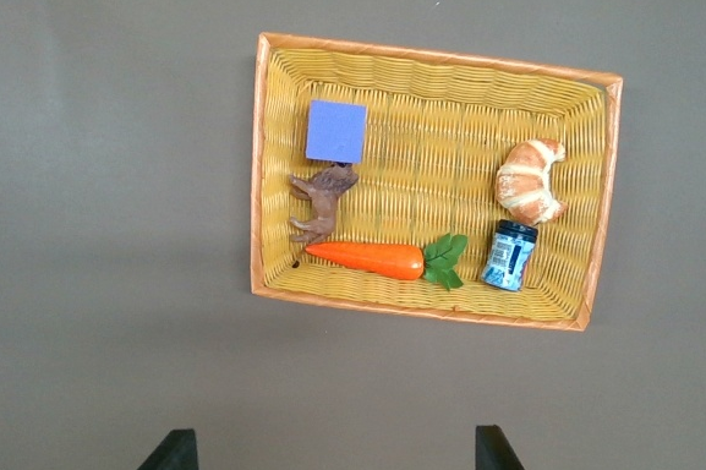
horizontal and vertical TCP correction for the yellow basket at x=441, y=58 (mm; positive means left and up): (-89, +232)
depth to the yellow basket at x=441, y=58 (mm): 492
